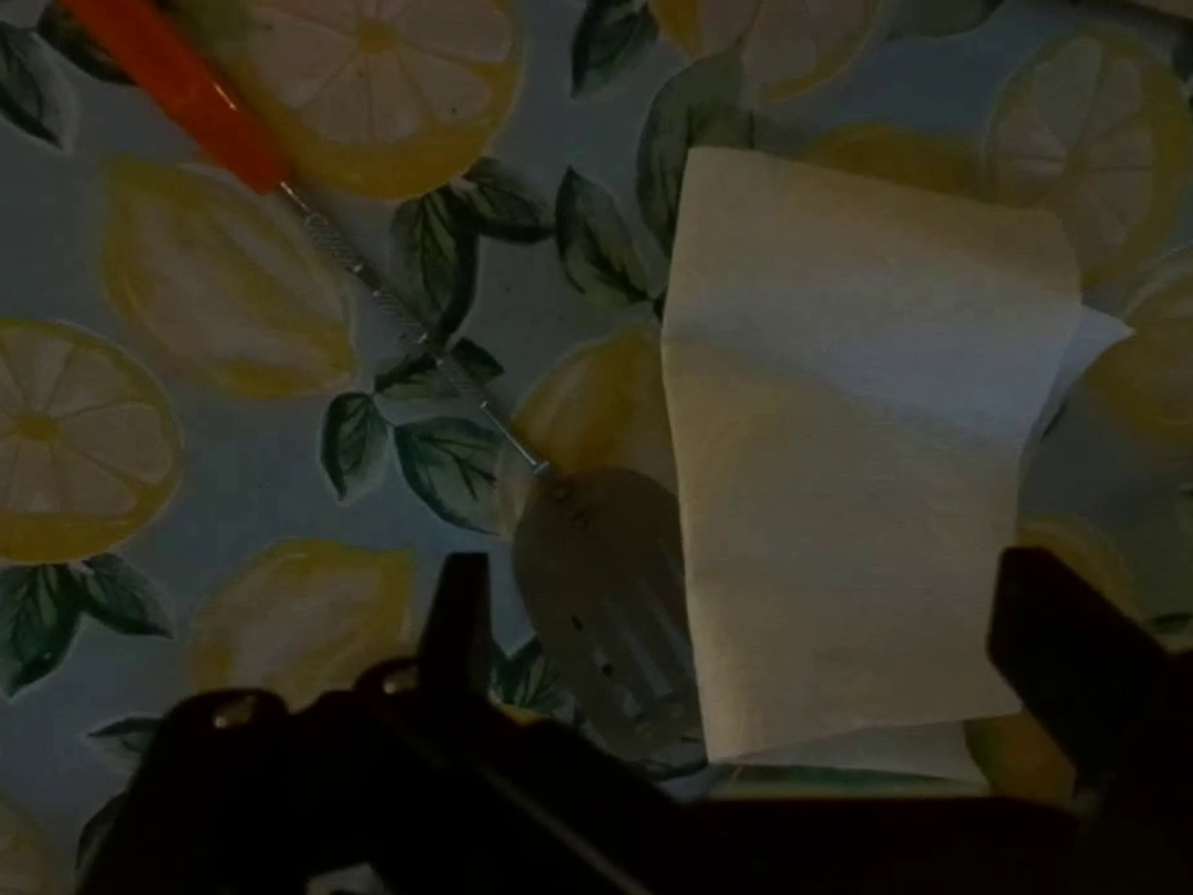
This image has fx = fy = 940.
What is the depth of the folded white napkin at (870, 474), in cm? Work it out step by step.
Physical span ≈ 11.8 cm
Opposite edges: (675, 447), (1017, 496)
Span in pixels = √((1017 - 675)² + (496 - 447)²) = 345 px
Depth = focal length · physical span / span in pixels = 940 · 11.8 / 345 = 32.2 cm
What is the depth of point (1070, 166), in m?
0.30
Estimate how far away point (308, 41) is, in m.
0.26
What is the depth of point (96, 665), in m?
0.30
